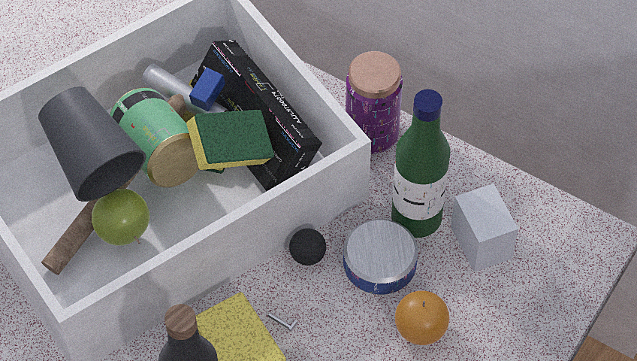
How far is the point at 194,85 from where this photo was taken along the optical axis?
1.78 m

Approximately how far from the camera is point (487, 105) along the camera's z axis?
7.240ft

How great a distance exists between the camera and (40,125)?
1.74 m

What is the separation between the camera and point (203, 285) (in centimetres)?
164.2

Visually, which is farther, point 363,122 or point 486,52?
point 486,52

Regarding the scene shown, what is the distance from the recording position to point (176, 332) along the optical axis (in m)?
1.38

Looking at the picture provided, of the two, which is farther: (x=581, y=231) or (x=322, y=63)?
(x=322, y=63)

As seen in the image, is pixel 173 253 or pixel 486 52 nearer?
pixel 173 253

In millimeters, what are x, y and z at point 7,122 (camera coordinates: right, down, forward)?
(-364, -67, 1702)

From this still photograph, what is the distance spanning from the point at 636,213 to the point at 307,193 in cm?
75.5

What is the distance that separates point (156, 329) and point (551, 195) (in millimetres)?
494

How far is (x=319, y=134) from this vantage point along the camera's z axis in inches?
68.30

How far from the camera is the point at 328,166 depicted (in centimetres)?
161.6

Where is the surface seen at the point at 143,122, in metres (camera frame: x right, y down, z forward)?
(-0.201, -0.066, 1.665)

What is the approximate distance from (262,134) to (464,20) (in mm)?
519

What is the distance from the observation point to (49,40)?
1865mm

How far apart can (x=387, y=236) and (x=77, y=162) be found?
361mm
